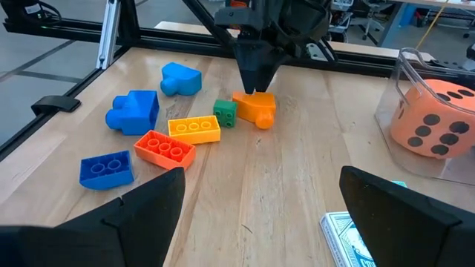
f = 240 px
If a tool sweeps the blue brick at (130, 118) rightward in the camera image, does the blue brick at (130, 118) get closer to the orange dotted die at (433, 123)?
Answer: yes
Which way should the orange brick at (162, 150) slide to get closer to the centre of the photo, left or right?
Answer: right
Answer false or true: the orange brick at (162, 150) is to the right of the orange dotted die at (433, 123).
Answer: false
